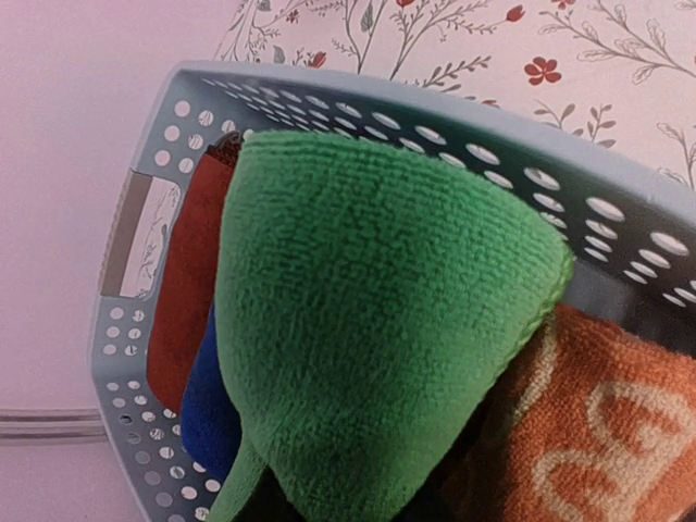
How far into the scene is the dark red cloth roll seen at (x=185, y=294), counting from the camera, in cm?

~17.2 centimetres

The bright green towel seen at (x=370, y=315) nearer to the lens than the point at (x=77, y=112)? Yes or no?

Yes

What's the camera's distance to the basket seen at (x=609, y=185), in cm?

~4.9 centimetres

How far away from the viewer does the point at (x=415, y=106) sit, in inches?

~2.9 inches

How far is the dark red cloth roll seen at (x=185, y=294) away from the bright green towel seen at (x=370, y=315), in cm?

~14.2 centimetres

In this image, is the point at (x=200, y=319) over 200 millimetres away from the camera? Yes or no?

No

